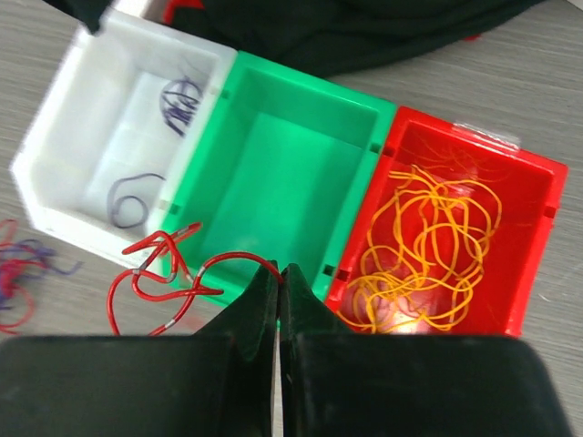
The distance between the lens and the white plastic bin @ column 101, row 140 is 350 millimeters.
